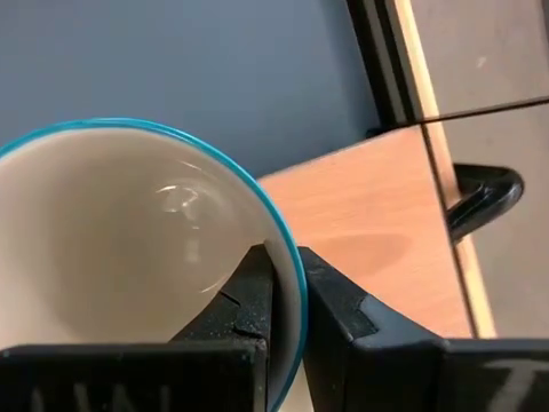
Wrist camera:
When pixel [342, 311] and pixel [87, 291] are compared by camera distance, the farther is pixel [87, 291].
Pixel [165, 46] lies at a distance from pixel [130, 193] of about 0.140 m.
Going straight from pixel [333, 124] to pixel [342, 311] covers 0.195 m.
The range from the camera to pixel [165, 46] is 0.218 m.
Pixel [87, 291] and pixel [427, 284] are 0.184 m apart.
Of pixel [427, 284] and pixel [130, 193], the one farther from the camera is pixel [427, 284].
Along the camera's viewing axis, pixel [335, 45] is 0.243 m out.
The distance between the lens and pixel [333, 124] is 0.247 m.
